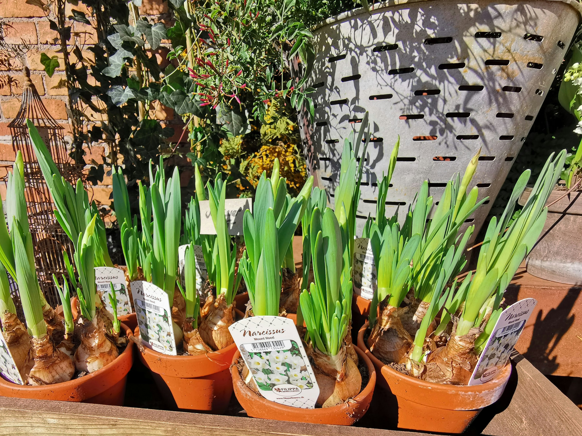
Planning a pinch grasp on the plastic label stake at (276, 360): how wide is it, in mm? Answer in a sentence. My estimate is 55 millimetres.
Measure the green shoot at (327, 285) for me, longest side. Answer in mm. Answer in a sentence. I'd put the green shoot at (327, 285) at 118 millimetres.
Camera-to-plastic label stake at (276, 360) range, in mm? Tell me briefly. Looks like 373 millimetres.
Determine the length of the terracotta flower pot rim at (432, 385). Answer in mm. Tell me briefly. Probably 129 millimetres.
